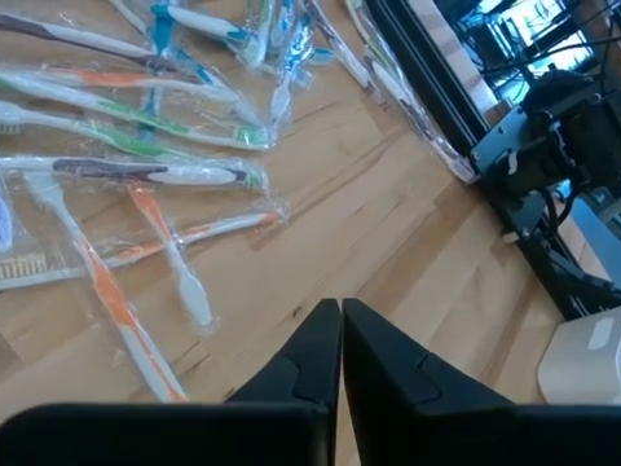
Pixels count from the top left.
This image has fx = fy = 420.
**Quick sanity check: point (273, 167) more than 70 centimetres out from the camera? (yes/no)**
no

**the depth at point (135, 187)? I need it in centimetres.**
I'd estimate 25.5 centimetres.

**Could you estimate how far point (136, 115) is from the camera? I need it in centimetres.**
The camera is 27.0 centimetres from point (136, 115).

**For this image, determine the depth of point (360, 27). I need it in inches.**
Maybe 18.8 inches.

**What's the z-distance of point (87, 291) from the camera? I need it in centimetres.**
It's about 22.6 centimetres away.

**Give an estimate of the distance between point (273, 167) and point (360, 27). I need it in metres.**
approx 0.245 metres

